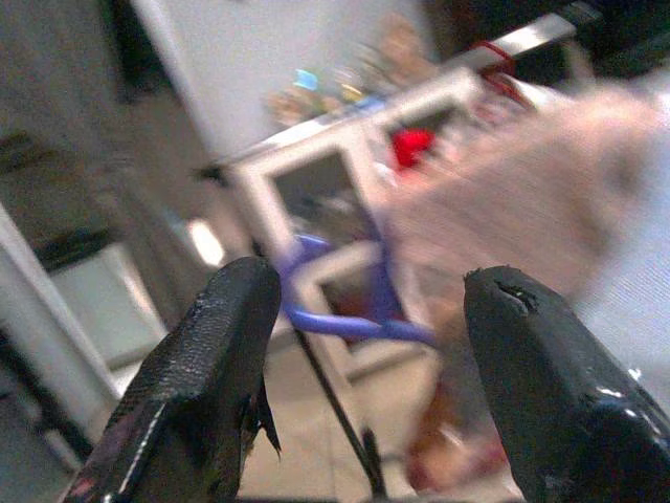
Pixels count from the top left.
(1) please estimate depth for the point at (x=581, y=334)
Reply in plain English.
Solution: Looking through the camera, the point at (x=581, y=334) is about 2.7 inches away.
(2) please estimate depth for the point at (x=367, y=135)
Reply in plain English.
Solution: Looking through the camera, the point at (x=367, y=135) is about 43.6 inches away.
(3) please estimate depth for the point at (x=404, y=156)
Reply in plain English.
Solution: Looking through the camera, the point at (x=404, y=156) is about 29.9 inches away.
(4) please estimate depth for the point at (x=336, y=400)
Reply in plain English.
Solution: Looking through the camera, the point at (x=336, y=400) is about 36.0 inches away.
